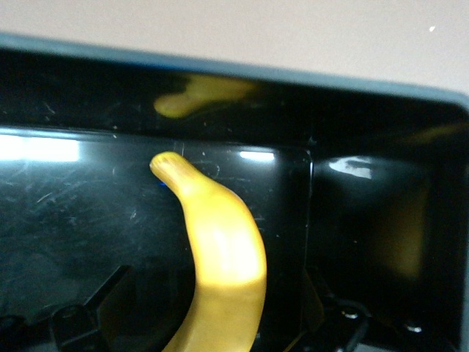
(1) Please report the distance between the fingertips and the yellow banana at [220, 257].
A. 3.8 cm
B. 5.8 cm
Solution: A
